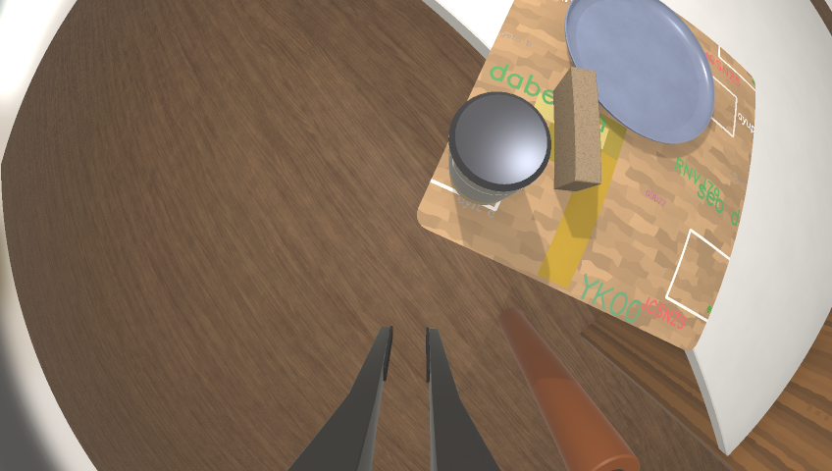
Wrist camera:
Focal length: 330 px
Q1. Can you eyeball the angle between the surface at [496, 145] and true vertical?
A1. 90 degrees

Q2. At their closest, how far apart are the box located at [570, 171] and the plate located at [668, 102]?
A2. 1.0 centimeters

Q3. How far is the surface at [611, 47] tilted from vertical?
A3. 90 degrees

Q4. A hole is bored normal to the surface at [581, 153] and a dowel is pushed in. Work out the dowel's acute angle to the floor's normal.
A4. 1 degree

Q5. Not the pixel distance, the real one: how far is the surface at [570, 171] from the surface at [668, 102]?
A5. 19.4 centimeters

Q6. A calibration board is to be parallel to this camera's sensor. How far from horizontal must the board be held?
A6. 6 degrees

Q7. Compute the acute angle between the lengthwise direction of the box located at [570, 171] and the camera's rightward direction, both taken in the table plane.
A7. 86 degrees

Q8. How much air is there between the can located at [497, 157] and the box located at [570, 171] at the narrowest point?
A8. 4.0 centimeters

